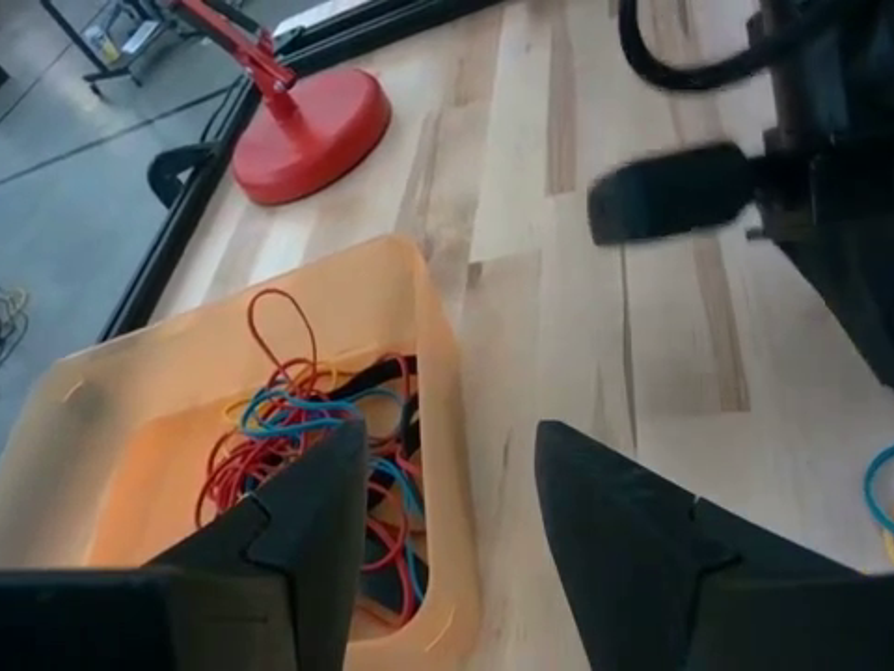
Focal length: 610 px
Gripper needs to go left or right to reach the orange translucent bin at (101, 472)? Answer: left
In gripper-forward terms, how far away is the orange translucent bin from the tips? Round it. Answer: 0.23 meters
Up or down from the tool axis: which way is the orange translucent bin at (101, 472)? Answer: down
